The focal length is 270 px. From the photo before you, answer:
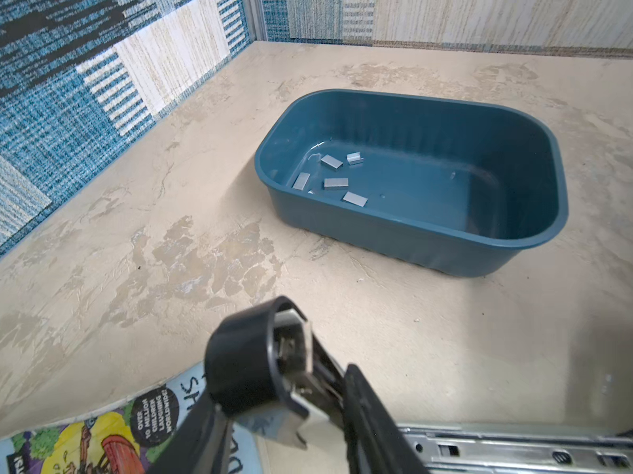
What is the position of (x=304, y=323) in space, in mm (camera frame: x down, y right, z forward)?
(19, -3, 65)

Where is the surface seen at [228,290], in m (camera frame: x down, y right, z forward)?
(0.047, -0.085, 0.246)

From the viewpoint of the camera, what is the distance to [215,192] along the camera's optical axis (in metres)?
0.32

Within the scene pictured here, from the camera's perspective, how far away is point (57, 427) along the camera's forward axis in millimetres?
155

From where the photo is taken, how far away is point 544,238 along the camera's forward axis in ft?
0.62

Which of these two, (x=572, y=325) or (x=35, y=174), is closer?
(x=572, y=325)

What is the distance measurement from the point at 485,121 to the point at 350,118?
0.14 m

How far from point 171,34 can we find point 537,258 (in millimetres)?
611

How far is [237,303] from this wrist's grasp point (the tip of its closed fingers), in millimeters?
156

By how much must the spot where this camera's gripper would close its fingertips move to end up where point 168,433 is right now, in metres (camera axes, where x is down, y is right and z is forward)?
(0.067, -0.081, 0.066)

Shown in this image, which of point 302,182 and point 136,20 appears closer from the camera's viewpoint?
point 302,182

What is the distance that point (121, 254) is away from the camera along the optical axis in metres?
0.27

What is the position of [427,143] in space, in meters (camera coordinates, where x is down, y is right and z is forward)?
(-0.101, 0.124, 0.318)

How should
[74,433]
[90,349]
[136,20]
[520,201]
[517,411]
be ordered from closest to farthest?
[74,433], [517,411], [90,349], [520,201], [136,20]

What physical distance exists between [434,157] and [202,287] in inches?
11.40

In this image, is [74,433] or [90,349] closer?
[74,433]

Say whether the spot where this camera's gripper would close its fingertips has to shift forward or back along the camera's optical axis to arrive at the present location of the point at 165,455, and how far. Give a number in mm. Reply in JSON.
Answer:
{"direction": "back", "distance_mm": 38}

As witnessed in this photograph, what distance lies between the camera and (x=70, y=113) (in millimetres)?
337

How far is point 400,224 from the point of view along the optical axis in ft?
0.66

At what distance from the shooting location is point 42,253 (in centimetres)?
27.9

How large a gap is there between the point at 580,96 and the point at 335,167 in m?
0.34

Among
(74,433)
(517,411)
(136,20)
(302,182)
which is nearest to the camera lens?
(74,433)

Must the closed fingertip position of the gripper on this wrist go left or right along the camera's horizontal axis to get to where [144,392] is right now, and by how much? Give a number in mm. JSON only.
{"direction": "left", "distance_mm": 102}

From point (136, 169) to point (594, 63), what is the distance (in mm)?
685

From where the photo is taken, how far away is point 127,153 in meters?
0.38

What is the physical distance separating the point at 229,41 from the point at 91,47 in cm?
30.9

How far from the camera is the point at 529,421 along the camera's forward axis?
19.0cm
